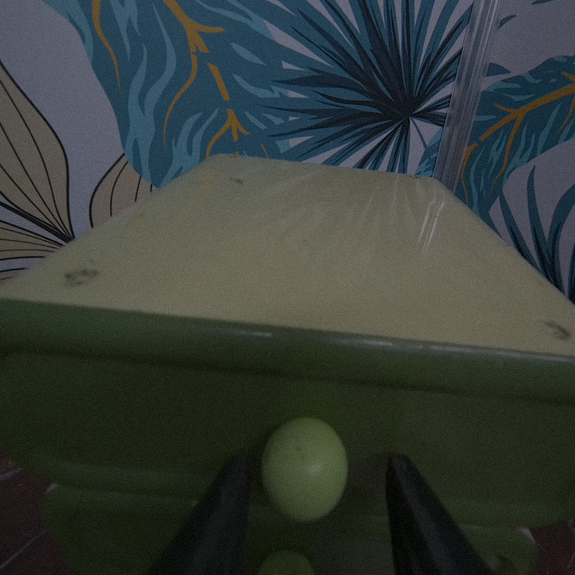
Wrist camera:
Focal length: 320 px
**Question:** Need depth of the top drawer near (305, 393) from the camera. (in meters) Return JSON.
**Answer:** {"estimate_m": 0.09}

